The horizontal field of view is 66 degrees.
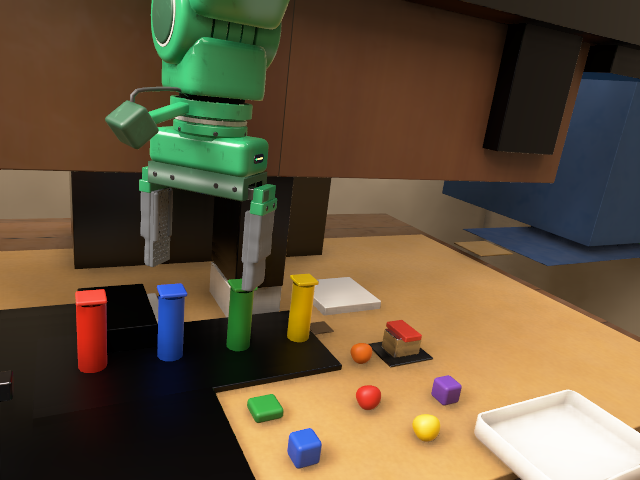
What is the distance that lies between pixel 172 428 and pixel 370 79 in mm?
448

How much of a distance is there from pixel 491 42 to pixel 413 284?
16.22 inches

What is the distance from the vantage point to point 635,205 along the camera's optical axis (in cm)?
128.3

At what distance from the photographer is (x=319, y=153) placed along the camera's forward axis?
0.605 meters

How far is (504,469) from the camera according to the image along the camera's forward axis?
1.491 feet

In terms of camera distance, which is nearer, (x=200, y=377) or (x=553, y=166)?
(x=200, y=377)

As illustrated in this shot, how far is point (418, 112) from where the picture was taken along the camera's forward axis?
25.67 inches

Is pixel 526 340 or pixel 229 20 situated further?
pixel 526 340

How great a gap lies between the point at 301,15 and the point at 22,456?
498 millimetres

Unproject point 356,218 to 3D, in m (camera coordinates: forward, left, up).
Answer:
(1.327, -0.099, 0.058)

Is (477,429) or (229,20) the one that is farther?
(477,429)

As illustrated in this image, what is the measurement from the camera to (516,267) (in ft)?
7.369

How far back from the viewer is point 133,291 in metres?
0.632

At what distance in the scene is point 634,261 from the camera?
1779mm

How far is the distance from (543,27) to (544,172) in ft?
0.768

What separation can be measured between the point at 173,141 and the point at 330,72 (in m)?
0.239

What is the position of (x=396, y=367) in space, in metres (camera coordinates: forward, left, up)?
(0.603, -0.094, -0.157)

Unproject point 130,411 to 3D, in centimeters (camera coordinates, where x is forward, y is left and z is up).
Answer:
(45.9, 17.8, -16.1)

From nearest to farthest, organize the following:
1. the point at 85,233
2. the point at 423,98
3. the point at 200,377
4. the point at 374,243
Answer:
the point at 200,377 → the point at 423,98 → the point at 85,233 → the point at 374,243

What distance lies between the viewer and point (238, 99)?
1.353 feet

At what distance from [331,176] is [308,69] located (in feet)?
0.436

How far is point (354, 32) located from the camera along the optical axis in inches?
22.64

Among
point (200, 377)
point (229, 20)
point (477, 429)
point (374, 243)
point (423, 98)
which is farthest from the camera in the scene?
point (374, 243)
